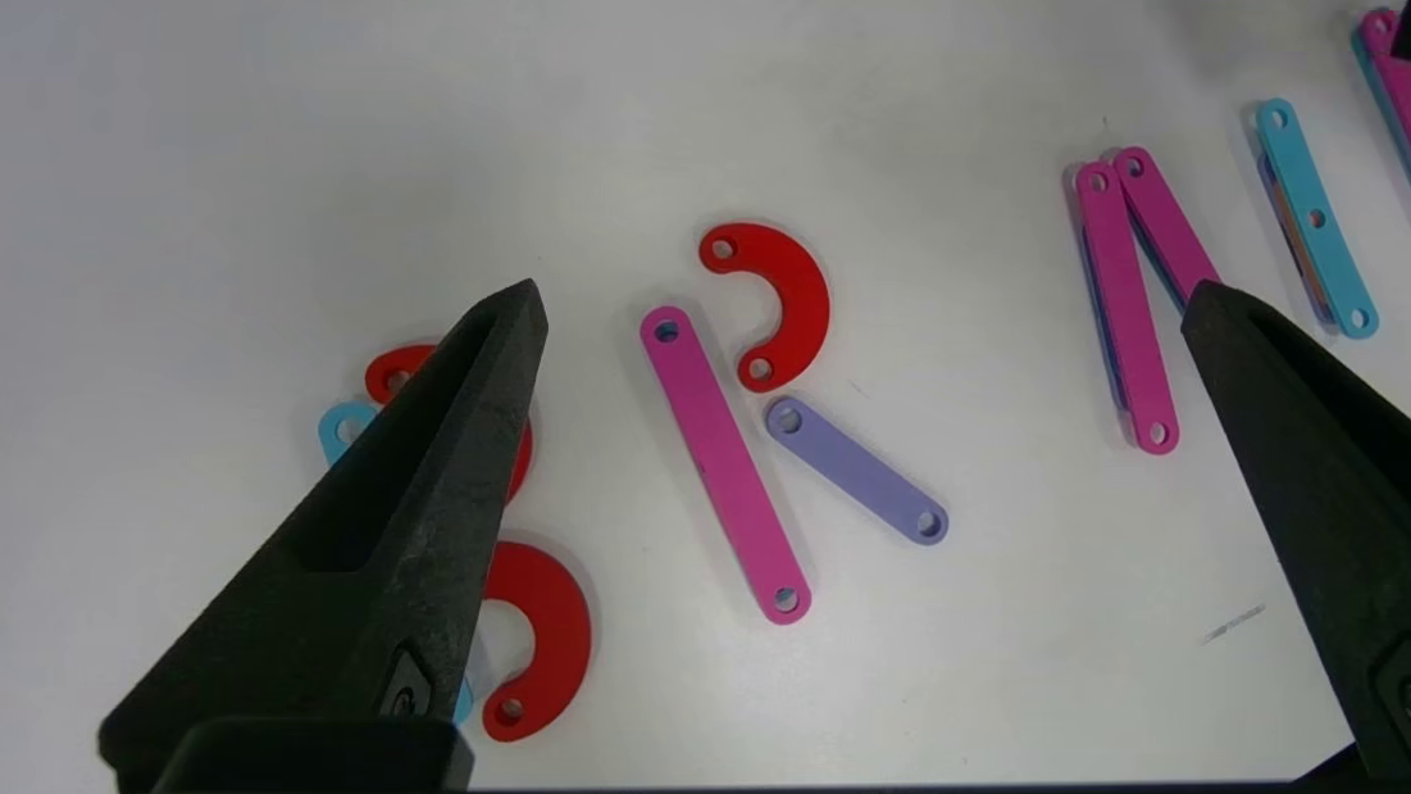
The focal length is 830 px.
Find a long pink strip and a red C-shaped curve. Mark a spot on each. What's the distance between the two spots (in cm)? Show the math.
Long pink strip: at (1119, 286), depth ≈ 35.9 cm
Red C-shaped curve: at (743, 248), depth ≈ 33.5 cm
Gap in the image plane ≈ 16.2 cm
Depth gap = 35.9 - 33.5 = 2.4 cm
Total distance = √(gap in the image plane² + depth gap²) = √(16.2² + 2.4²) = 16.4 cm
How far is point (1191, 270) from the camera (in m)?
0.369
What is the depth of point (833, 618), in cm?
32.9
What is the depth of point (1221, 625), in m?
0.362
